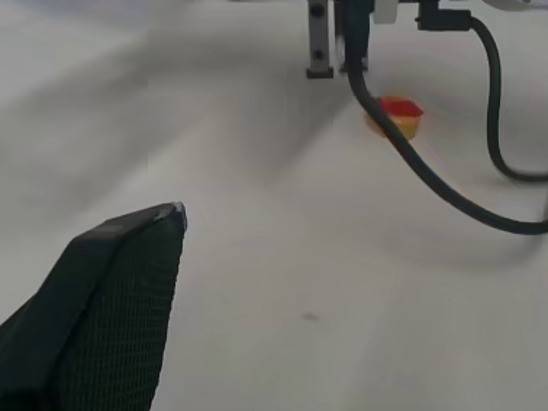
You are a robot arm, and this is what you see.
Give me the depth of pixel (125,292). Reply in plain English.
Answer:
It's about 78 mm away.
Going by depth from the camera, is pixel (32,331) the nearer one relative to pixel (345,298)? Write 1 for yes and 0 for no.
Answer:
1
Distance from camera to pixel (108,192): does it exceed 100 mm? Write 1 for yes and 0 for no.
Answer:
1
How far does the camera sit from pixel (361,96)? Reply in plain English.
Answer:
Roughly 235 mm from the viewpoint.
